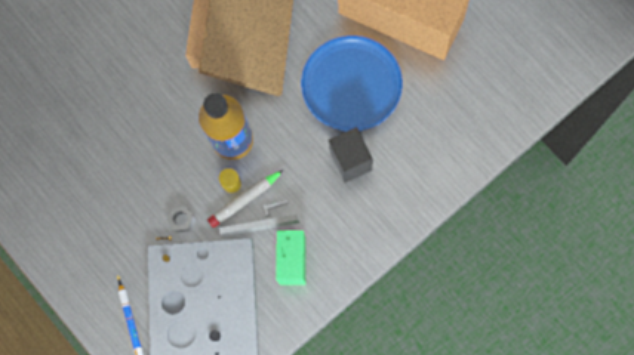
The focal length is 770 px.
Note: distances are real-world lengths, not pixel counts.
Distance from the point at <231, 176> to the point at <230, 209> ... 1.8 inches
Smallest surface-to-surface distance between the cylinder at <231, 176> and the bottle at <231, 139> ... 0.8 inches
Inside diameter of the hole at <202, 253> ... 0.6 inches
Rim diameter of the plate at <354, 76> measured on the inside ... 5.6 inches
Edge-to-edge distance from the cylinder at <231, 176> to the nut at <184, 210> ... 2.2 inches
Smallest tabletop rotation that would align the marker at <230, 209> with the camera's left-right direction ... 37°
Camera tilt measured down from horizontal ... 73°
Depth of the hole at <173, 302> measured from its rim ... 0.5 inches
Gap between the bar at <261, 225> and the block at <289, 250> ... 0.7 inches
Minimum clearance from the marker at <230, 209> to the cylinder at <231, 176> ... 0.4 inches
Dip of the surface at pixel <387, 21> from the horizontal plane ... 90°
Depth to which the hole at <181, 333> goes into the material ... 0.2 inches
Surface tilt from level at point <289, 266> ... 0°
